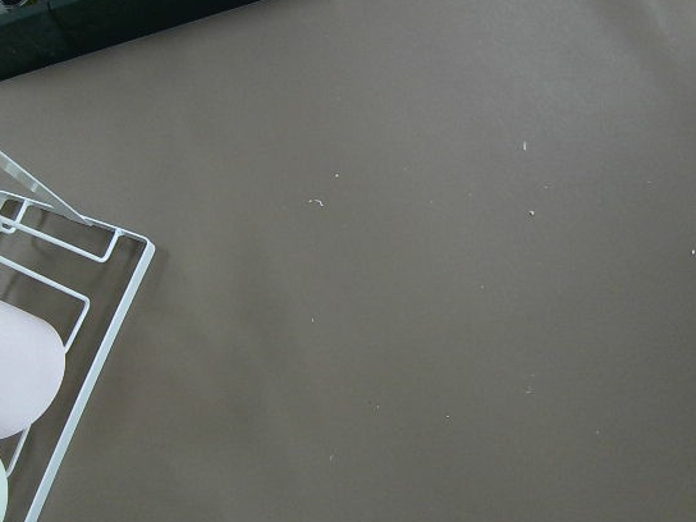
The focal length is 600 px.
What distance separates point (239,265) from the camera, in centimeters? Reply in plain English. Measured from the camera, point (239,265) is 44.6 centimeters away.
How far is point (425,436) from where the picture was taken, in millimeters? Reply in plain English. The z-distance from the camera to point (425,436) is 406 millimeters.
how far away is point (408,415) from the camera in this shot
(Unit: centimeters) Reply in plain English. In this image, the depth of point (408,415) is roughly 41.1 centimeters.
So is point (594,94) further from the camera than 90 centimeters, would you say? no
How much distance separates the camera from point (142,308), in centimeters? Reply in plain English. In this image, the depth of point (142,308) is roughly 43.8 centimeters.
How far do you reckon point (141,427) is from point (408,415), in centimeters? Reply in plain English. As the crow flies, point (141,427) to point (408,415) is 18.8 centimeters.
